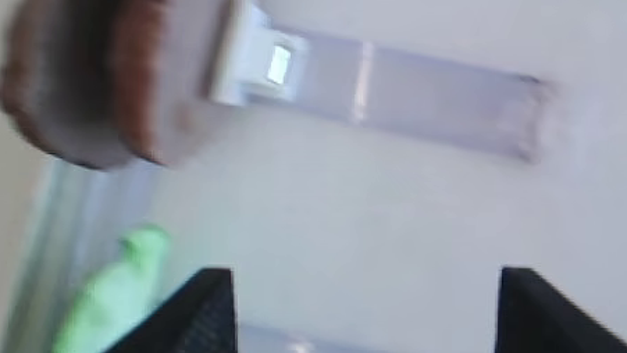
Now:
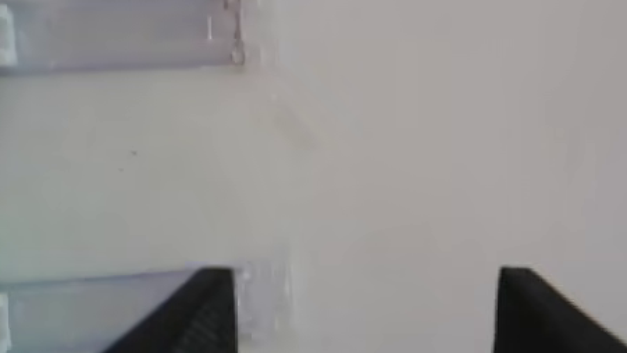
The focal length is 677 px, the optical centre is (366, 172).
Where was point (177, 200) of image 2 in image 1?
[415, 287]
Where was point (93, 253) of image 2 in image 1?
[314, 315]
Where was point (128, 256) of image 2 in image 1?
[348, 329]
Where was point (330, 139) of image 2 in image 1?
[602, 273]
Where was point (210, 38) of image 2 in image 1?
[504, 125]
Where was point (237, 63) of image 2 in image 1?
[524, 160]
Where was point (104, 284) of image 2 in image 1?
[316, 350]
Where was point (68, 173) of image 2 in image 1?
[313, 224]
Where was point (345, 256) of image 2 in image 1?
out of view
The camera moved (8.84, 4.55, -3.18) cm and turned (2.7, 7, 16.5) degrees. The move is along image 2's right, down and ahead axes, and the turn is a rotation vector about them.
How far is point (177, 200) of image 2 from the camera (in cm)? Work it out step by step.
Match in image 1: (415, 287)
Lens distortion: small
With the camera's turn undone = (415, 287) rotated by (-2.7, -7, -16.5) degrees = (369, 312)
Parallax in x = 369 − 177 = 192 px
Pixels from centre = 369 − 366 = 3 px
Depth = (focal length × move right − pixels from centre × move ahead) ÷ parallax = (677 × 8.84 − 3 × (-3.18)) ÷ 192 = (5984.68 − (-9.54)) ÷ 192 = 5994.22 ÷ 192 = 31.2 cm
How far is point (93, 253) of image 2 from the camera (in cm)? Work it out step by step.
Match in image 1: (314, 315)
Lens distortion: small
With the camera's turn undone = (314, 315) rotated by (-2.7, -7, -16.5) degrees = (279, 372)
Parallax in x = 279 − 93 = 186 px
Pixels from centre = 279 − 366 = -87 px
Depth = (focal length × move right − pixels from centre × move ahead) ÷ parallax = (677 × 8.84 − (-87) × (-3.18)) ÷ 186 = (5984.68 − 276.66) ÷ 186 = 5708.02 ÷ 186 = 30.7 cm
